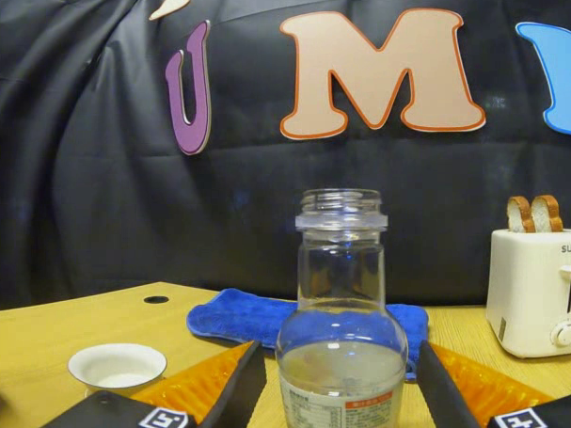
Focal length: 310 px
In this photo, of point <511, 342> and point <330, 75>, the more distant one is point <330, 75>.
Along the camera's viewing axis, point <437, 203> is 483 mm out.
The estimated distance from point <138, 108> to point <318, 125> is 587 mm.
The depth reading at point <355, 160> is 540 mm.
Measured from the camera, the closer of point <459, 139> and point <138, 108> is point <459, 139>.
